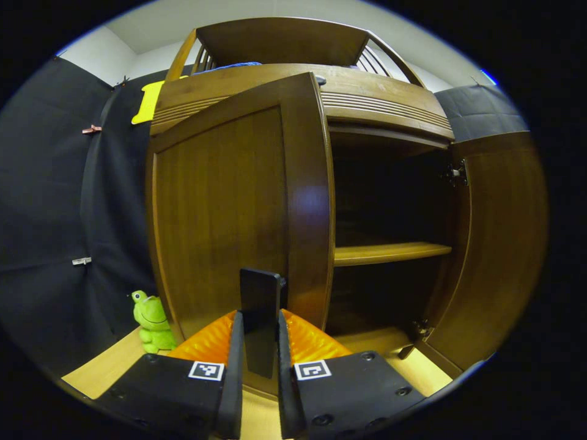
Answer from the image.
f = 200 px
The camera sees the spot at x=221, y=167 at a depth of 17.6 cm.
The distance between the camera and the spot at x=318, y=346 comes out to 8.2 cm.
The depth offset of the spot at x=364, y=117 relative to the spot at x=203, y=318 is 3.4 cm.
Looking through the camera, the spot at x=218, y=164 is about 17.7 cm away.
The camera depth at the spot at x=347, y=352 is 7.4 cm.
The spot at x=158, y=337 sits 35.5 cm from the camera.
